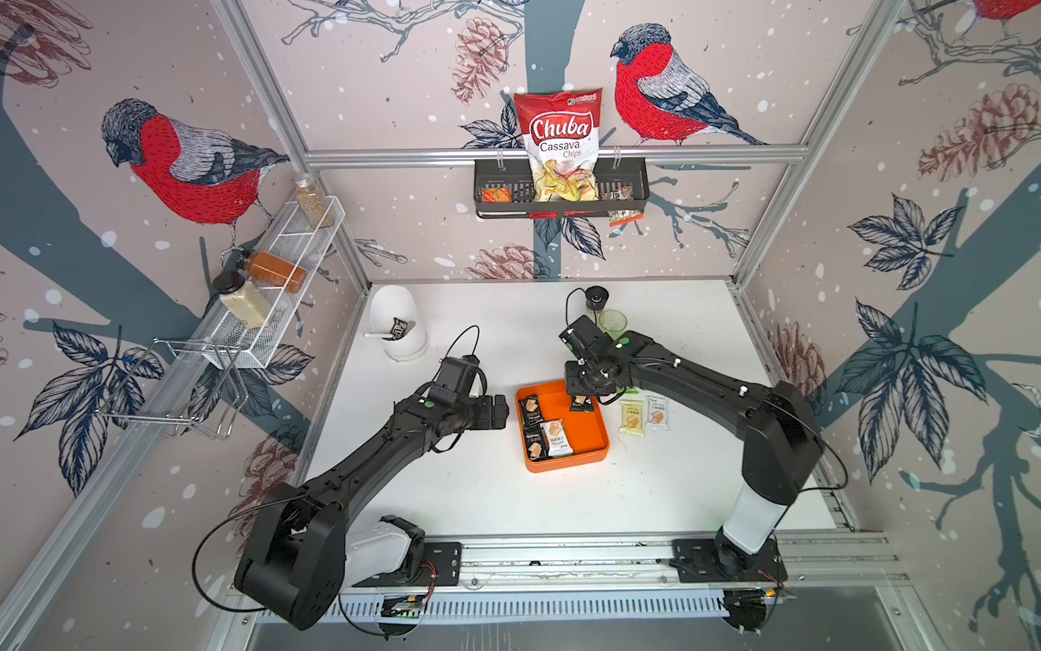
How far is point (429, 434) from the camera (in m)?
0.576
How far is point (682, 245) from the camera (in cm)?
120.5
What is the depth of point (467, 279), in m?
1.269
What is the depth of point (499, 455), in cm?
88.0
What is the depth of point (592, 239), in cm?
118.5
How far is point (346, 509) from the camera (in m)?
0.435
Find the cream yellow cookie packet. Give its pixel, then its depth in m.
(632, 423), 0.914 m
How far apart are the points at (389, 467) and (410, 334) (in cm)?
39.4
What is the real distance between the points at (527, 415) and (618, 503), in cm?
26.4
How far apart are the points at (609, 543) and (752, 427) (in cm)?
46.8
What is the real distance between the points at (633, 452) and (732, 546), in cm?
27.6
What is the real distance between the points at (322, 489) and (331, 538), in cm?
6.3
